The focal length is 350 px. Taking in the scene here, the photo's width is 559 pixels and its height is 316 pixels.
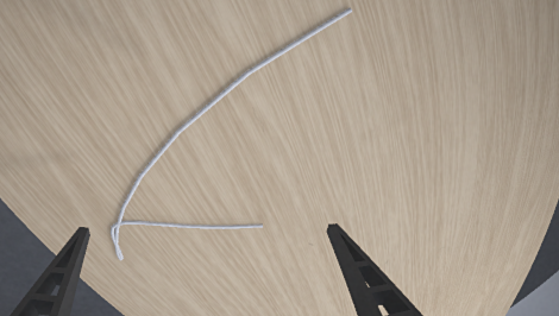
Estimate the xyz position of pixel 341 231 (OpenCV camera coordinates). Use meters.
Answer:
(0.029, 0.032, 0.152)

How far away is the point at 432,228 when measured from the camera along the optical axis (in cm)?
34.9

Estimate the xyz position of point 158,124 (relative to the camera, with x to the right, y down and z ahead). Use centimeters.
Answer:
(-7.5, -2.1, 20.7)

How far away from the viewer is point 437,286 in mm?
438

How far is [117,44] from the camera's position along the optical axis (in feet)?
0.566

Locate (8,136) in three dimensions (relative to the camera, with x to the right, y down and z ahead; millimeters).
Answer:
(-178, -13, 181)

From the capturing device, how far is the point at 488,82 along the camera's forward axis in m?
0.261

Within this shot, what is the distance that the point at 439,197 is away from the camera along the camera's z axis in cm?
32.2

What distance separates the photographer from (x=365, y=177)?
0.278 m

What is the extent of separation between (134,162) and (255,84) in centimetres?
9.5

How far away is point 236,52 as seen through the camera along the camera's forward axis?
7.69 inches

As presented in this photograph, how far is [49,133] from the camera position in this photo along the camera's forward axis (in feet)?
0.620

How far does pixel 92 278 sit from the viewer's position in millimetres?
273

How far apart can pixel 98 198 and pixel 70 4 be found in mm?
140
